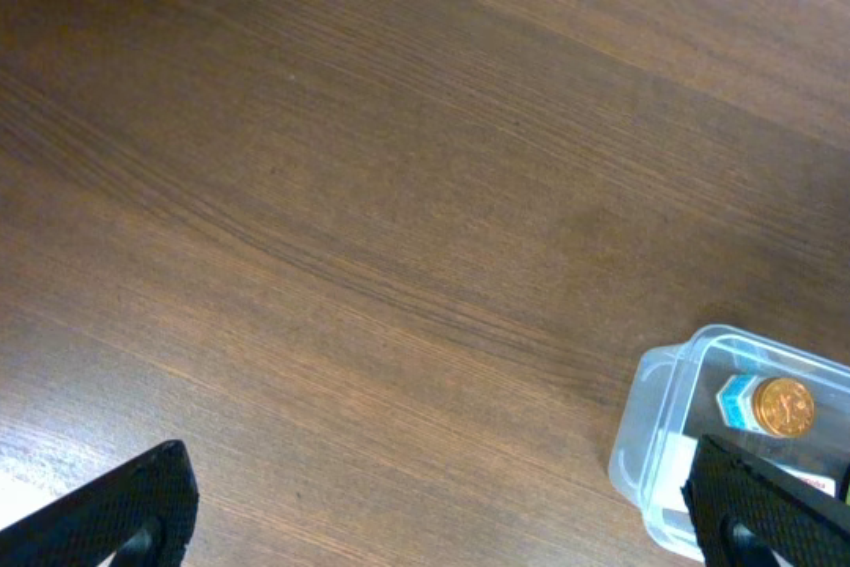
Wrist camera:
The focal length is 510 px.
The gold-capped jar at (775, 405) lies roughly 33.2 centimetres from the fingertips.
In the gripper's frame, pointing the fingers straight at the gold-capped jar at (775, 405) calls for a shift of 22.0 centimetres to the right and 15.0 centimetres down.
